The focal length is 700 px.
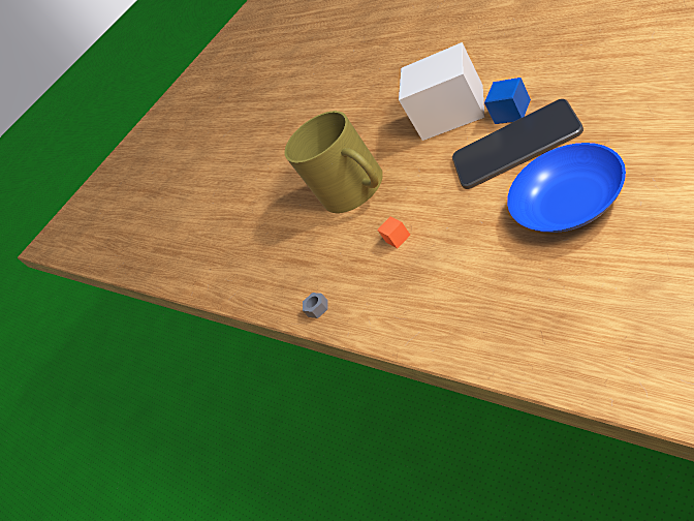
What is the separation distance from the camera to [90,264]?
1187 millimetres

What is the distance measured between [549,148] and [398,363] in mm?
301

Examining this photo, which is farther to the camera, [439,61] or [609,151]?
[439,61]

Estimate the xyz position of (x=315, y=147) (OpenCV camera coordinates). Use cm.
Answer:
(-4.2, -15.0, 93.9)

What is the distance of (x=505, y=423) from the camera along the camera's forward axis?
1445 mm

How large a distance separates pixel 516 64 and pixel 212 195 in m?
0.506

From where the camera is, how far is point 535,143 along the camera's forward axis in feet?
2.605

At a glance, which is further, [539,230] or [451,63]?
[451,63]

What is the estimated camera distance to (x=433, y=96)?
0.874m

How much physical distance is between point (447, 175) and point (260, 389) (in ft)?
3.900

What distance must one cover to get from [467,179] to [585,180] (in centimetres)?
14.3

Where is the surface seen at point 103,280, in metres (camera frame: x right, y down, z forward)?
(-0.379, 0.031, 1.126)

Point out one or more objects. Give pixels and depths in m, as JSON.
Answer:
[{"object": "mug", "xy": [335, 164], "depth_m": 0.861}, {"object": "phone", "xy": [516, 143], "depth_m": 0.811}, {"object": "cube", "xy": [507, 100], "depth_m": 0.828}]

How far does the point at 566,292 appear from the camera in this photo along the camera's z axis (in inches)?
25.56

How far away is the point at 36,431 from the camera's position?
2.312 metres

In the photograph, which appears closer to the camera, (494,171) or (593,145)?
(593,145)

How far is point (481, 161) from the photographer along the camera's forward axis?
2.698ft

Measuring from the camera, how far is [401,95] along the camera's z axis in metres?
0.885
